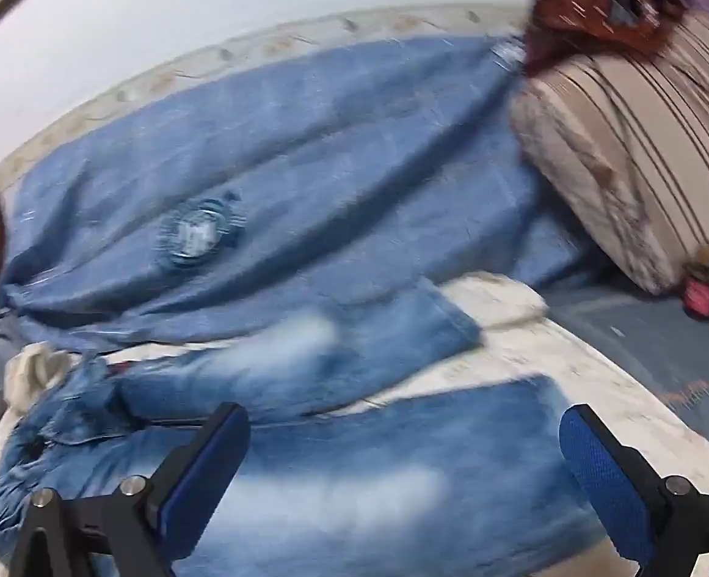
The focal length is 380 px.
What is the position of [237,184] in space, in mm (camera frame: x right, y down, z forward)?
(-178, -155, 532)

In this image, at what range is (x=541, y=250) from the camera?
467 mm

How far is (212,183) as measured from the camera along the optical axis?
53.4 cm

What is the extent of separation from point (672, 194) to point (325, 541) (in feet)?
1.473

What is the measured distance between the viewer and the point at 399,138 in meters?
0.491

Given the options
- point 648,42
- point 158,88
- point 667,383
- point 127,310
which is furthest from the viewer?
point 158,88

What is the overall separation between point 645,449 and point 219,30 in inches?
40.60

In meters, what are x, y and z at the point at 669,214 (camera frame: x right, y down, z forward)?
(0.335, -0.083, 0.293)

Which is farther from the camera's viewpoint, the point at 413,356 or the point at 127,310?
the point at 127,310

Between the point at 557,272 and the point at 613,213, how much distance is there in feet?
0.440

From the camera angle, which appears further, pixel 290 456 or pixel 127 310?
pixel 127 310

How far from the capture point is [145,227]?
54.1cm

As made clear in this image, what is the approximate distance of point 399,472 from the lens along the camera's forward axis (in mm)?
213

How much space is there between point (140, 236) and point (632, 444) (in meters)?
0.664

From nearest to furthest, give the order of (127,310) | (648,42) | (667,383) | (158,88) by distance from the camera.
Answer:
(667,383)
(648,42)
(127,310)
(158,88)

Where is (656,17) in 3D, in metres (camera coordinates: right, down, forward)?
(0.418, -0.404, 0.297)

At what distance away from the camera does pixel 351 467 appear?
0.740 ft

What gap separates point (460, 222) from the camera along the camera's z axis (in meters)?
0.476

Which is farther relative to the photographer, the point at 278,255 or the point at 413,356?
the point at 278,255

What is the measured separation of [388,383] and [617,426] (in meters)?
0.185

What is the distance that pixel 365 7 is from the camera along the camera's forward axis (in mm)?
694

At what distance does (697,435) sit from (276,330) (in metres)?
0.387

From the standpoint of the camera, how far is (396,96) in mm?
508
